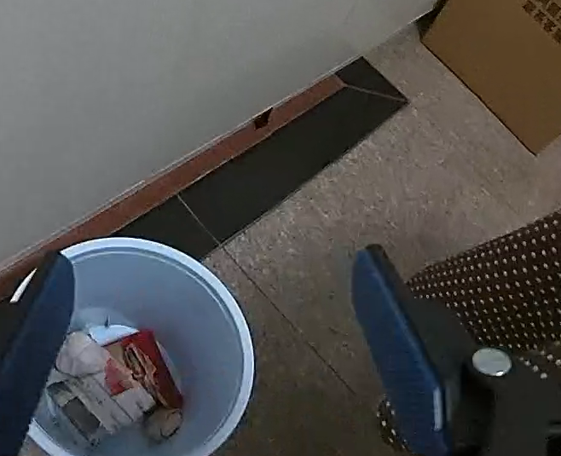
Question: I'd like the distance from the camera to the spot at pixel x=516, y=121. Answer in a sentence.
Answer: I'd estimate 1232 millimeters.

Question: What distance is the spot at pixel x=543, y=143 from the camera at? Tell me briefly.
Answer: Maybe 1216 millimeters.

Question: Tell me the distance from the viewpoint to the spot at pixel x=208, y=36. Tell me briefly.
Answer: 546 millimeters or so.

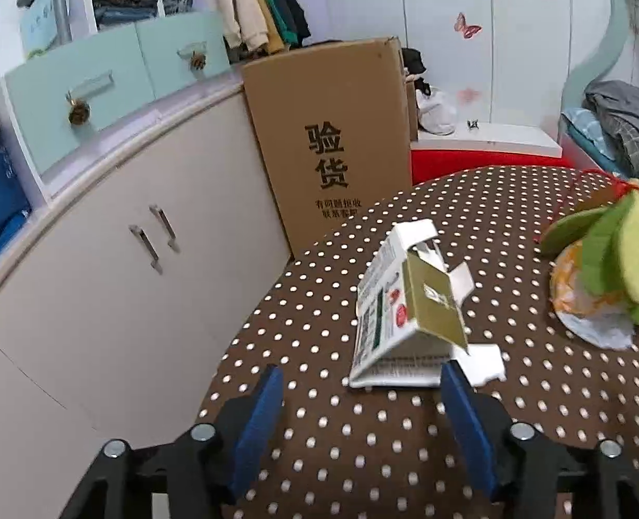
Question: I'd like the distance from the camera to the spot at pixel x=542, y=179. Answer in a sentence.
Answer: I'd estimate 255 millimeters.

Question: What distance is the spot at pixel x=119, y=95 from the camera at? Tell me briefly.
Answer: Maybe 562 millimeters.

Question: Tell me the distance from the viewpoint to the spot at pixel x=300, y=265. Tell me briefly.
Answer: 224 millimeters or so.

